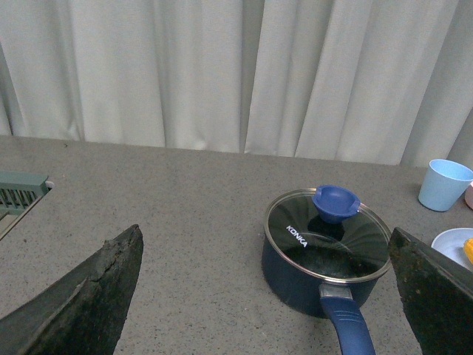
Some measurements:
If the gripper moves 400 mm in the direction it points, is it still short of the pot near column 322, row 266, or not? Write 1 for yes and 0 for no.
Answer: 0
Q: in the gripper's own frame, how should the end effector translate to align with the pot? Report lengths in millimetres.
Answer: 88 mm to the right and 184 mm down
